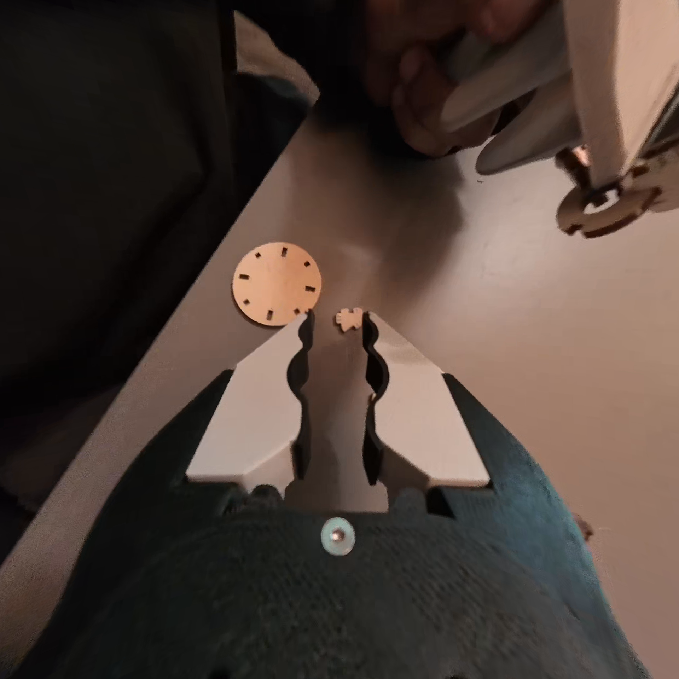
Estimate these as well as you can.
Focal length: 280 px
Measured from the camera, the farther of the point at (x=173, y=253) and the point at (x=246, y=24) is the point at (x=246, y=24).
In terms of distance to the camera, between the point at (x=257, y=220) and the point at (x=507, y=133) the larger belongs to the point at (x=257, y=220).
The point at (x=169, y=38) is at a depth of 16 centimeters.
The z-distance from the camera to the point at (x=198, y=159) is 18 centimeters.
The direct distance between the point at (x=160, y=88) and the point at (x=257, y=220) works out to 9 centimeters.
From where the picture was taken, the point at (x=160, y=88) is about 16 centimeters away.
